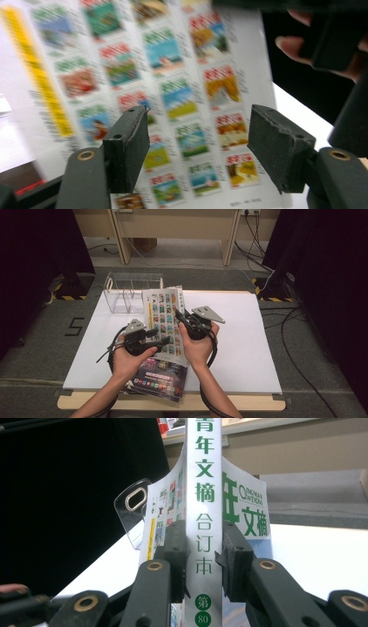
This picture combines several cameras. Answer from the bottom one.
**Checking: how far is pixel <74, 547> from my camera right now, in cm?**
Looks like 123.4cm.

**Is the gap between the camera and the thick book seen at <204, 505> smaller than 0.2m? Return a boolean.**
True

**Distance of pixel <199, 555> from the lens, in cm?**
Somewhere near 9.3cm.

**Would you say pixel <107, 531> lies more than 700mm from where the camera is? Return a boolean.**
True

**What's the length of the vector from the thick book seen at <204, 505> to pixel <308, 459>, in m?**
Roughly 1.562m in a straight line.

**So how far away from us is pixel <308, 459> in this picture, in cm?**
The camera is 131.8cm from pixel <308, 459>.

